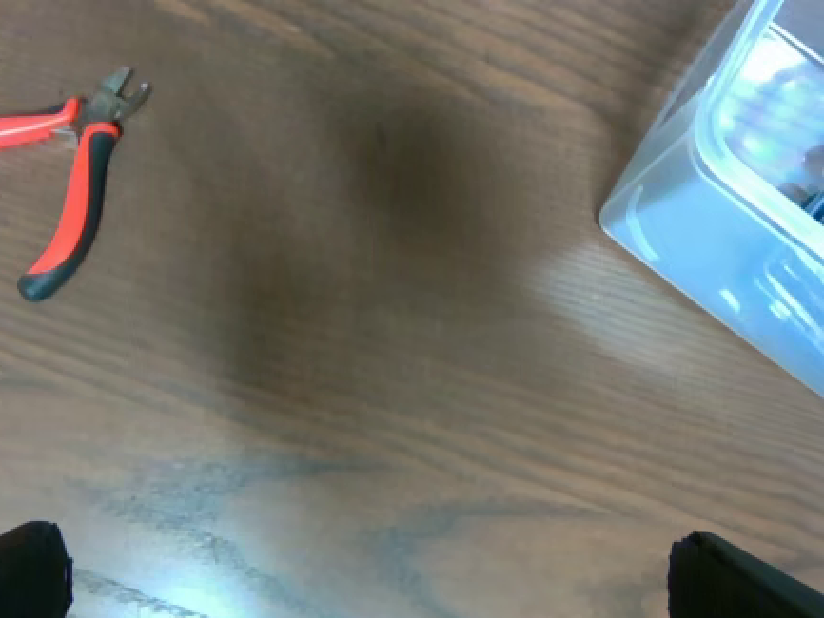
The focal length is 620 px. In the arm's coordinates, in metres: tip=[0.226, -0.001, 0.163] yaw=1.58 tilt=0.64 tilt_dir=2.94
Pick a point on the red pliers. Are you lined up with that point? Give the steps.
Red pliers: at (90, 115)
Going straight down, the gripper lands at: (307, 489)
Offset right in the image ≈ -0.100 m
Offset up in the image ≈ 0.161 m
Image right, in the arm's axes = (cos(yaw), sin(yaw)) = (cos(1.58), sin(1.58)) = (-0.009, 1.000)
Image up, in the arm's axes = (-sin(yaw), cos(yaw)) = (-1.000, -0.009)
Move = offset right × image right + offset up × image up = -0.100 × (-0.009, 1.000) + 0.161 × (-1.000, -0.009) = (-0.160, -0.101) m
Goal = tip + move = (0.226, -0.001) + (-0.160, -0.101) = (0.066, -0.102) m
Distance to move = √((-0.160)² + (-0.101)²) = 0.189 m
Lined up (within 0.02 m)? 0.189 ≥ 0.02, so no
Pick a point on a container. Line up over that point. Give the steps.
Container: at (813, 69)
Going straight down, the gripper lands at: (307, 489)
Offset right in the image ≈ 0.267 m
Offset up in the image ≈ 0.221 m
Image right, in the arm's axes = (cos(yaw), sin(yaw)) = (cos(1.58), sin(1.58)) = (-0.009, 1.000)
Image up, in the arm's axes = (-sin(yaw), cos(yaw)) = (-1.000, -0.009)
Move = offset right × image right + offset up × image up = 0.267 × (-0.009, 1.000) + 0.221 × (-1.000, -0.009) = (-0.223, 0.265) m
Goal = tip + move = (0.226, -0.001) + (-0.223, 0.265) = (0.003, 0.264) m
Distance to move = √((-0.223)² + 0.265²) = 0.346 m
Lined up before moving (within 0.02 m)? 0.346 ≥ 0.02, so no
